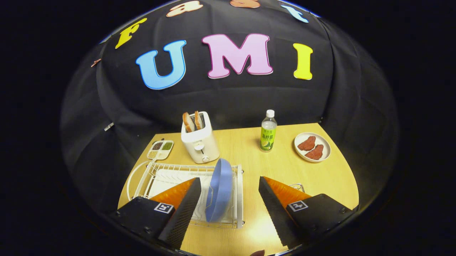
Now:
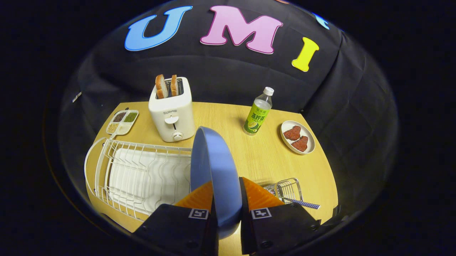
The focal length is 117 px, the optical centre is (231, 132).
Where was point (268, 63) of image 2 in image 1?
[272, 82]
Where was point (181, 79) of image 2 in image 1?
[202, 113]
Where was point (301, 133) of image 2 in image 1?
[316, 142]
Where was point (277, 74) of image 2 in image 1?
[284, 90]
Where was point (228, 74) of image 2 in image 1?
[241, 101]
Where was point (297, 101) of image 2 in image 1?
[313, 110]
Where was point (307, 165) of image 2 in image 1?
[323, 171]
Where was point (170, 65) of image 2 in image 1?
[191, 100]
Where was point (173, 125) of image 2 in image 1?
[201, 151]
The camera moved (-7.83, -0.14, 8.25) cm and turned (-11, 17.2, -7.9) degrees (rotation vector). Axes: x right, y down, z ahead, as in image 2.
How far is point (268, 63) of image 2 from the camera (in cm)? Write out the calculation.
Same point in image 1: (272, 82)
Lens distortion: too large to triangulate
Depth by eye ≈ 46.0 cm
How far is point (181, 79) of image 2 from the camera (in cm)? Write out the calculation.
Same point in image 1: (202, 113)
Lens distortion: too large to triangulate
Depth by eye ≈ 34.5 cm
